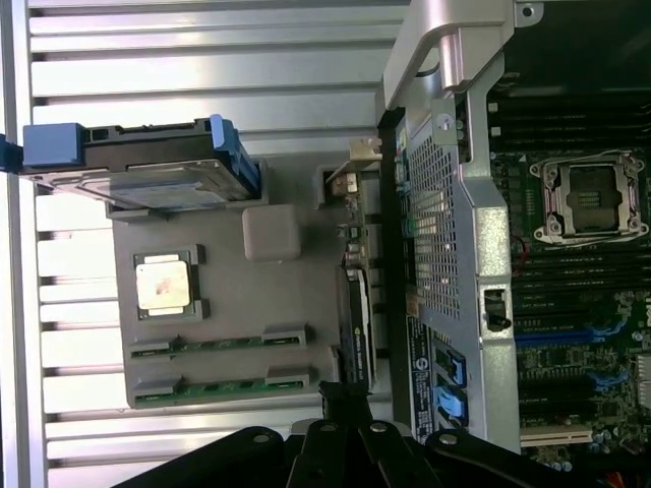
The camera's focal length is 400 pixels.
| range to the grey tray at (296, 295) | 13.7 inches. |
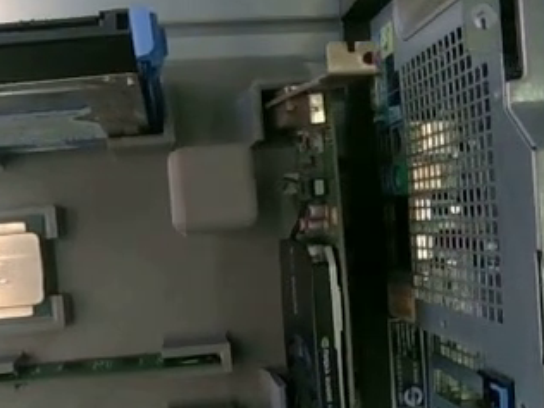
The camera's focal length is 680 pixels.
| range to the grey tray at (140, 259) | 14.2 inches. |
